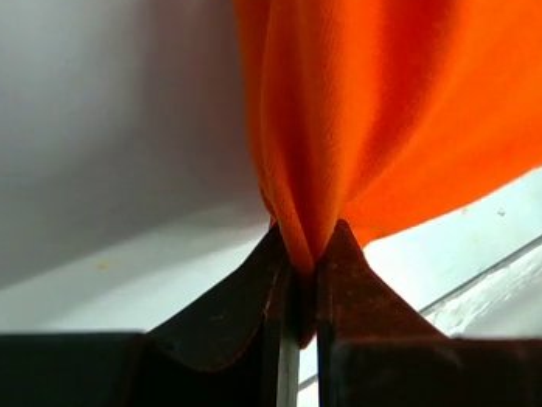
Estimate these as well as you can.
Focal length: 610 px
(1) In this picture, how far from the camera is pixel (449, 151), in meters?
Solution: Roughly 0.170 m.
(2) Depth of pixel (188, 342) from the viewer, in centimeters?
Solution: Around 7.7 cm.
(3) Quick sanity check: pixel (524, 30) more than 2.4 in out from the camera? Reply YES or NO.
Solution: YES
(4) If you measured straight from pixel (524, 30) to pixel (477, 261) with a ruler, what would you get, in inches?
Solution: 8.0 in
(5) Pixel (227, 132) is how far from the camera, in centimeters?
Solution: Roughly 13.2 cm from the viewpoint.
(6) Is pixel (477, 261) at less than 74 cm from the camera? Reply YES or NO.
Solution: YES
